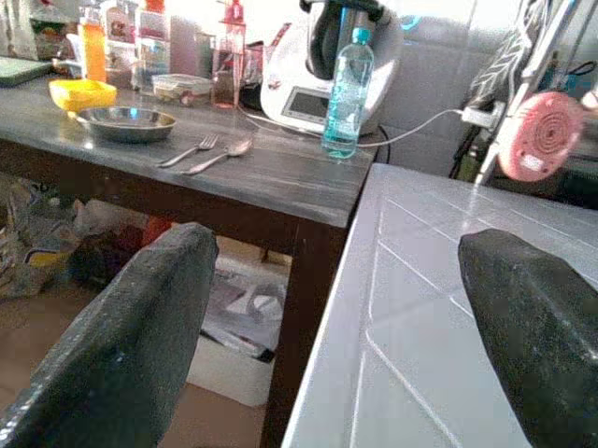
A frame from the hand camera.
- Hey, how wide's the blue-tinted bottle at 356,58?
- 6.3 centimetres.
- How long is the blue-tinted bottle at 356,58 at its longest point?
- 23.1 centimetres.
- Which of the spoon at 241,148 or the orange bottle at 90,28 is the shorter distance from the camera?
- The spoon.
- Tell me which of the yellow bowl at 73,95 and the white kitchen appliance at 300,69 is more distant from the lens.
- The white kitchen appliance.
